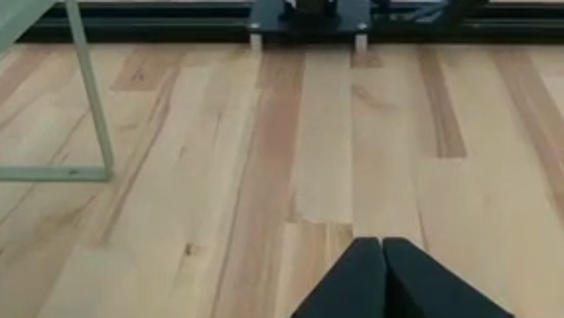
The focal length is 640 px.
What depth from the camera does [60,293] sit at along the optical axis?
38.6 cm

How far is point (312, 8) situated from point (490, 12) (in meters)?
0.198

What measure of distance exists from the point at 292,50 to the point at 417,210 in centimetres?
28.7

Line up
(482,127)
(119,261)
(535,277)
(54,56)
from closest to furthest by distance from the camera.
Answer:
(535,277), (119,261), (482,127), (54,56)

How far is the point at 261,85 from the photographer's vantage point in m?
0.605

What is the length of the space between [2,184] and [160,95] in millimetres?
166

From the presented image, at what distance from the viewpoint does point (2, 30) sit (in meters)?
0.327

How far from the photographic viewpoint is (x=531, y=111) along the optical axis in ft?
1.786

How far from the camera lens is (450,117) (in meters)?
0.540

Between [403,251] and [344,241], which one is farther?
[344,241]

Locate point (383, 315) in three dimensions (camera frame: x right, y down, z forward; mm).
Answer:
(13, 19, 78)

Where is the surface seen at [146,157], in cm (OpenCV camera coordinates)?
(-10.5, -0.1, 50.9)

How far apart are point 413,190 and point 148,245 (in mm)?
186

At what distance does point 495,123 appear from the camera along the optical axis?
530 millimetres

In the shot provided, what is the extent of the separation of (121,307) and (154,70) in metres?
0.321

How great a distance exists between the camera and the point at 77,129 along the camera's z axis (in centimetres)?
55.0

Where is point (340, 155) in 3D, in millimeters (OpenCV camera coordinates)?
(47, -3, 499)

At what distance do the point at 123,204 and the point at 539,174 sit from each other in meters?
0.303

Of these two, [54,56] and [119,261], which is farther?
[54,56]

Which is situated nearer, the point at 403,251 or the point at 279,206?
the point at 403,251

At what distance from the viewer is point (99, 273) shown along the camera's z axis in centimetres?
39.9

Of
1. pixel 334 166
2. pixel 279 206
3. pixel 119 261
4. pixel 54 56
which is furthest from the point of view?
pixel 54 56

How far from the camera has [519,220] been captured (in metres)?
0.422
